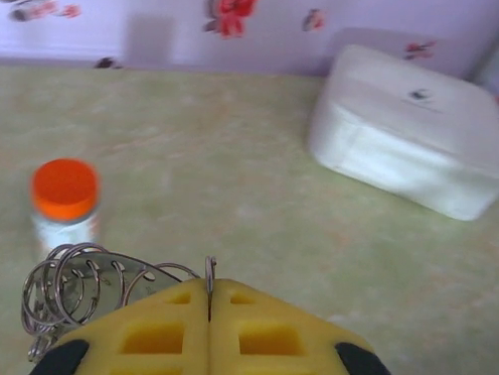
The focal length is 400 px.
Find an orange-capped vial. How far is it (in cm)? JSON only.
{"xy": [65, 186], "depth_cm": 30.9}
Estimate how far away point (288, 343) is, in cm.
7.0
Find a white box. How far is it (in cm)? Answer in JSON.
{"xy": [402, 127], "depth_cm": 50.3}
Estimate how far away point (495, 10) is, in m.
0.779
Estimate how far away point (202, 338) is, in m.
0.066
